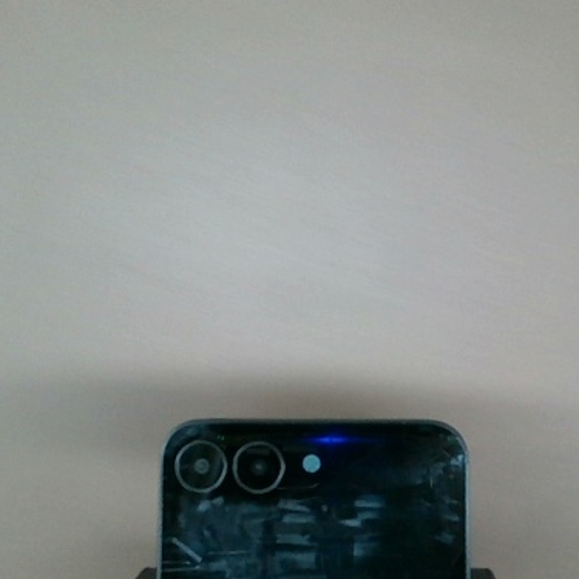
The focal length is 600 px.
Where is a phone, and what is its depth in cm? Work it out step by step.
Location: (312, 573)
Opposite edges: (158, 574), (468, 574)
Apparent span = 468 - 158 = 310 px
Physical span ≈ 7.1 cm
Distance = focal length · physical span / apparent span = 600 · 7.1 / 310 = 13.7 cm
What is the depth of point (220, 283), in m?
0.23
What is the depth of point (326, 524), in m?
0.14
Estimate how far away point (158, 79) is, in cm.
21.9
